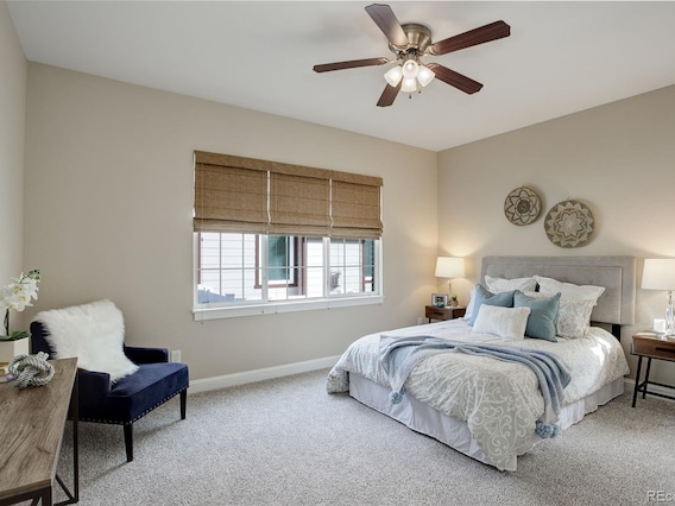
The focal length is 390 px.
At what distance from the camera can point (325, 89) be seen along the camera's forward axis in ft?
11.5

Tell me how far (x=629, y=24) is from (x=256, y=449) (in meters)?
3.69

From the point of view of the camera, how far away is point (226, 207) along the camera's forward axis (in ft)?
12.5

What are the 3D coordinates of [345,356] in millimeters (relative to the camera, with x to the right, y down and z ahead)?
(72, 943, 3556)

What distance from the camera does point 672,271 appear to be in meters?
3.12

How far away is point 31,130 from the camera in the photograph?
3015 millimetres

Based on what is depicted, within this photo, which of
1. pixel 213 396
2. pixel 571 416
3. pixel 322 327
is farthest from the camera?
pixel 322 327

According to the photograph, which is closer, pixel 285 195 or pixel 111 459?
pixel 111 459

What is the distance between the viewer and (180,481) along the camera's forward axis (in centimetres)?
227

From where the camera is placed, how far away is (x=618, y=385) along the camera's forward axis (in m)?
3.54

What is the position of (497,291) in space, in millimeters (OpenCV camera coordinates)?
(1748, 421, 4254)

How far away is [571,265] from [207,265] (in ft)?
12.1

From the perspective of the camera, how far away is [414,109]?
3966 mm

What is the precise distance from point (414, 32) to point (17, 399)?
2801 mm

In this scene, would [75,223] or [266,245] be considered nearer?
[75,223]

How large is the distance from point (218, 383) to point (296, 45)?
118 inches

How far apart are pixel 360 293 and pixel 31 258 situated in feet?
10.6

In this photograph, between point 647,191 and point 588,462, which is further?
point 647,191

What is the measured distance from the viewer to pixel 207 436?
110 inches

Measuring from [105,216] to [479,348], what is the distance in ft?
10.4

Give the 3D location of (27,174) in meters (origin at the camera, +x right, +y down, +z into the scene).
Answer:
(-2.34, -0.60, 3.00)

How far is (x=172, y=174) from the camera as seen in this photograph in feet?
11.7

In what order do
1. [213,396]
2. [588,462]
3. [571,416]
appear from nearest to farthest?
[588,462]
[571,416]
[213,396]
